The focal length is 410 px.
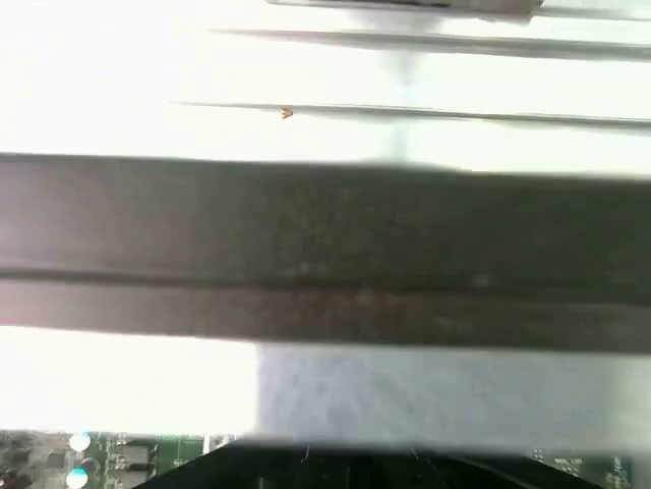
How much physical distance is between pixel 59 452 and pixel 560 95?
293 millimetres

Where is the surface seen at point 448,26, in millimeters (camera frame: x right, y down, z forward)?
(65, -115, 208)

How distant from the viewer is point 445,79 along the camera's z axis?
0.686 ft

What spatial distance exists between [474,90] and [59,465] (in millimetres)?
262

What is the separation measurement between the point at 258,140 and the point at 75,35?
0.361 ft

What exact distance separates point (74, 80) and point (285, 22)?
4.57 inches

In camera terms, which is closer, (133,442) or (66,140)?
(133,442)

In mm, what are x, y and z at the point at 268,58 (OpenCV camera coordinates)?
(-29, -99, 209)

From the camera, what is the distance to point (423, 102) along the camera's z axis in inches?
8.22

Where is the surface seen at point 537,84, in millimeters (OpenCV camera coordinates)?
(112, -86, 209)

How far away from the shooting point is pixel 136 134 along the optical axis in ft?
0.706

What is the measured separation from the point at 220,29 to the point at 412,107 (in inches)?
4.25

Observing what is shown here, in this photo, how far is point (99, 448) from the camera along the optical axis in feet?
0.559

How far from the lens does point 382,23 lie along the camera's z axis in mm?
209

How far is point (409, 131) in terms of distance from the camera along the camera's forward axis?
0.212 meters

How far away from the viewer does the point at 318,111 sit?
0.212 meters

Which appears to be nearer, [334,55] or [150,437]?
[150,437]

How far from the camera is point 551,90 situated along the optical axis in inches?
8.21

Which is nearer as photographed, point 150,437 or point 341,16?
point 150,437

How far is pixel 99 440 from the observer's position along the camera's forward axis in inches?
6.68

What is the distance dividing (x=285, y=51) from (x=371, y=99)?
0.169 feet
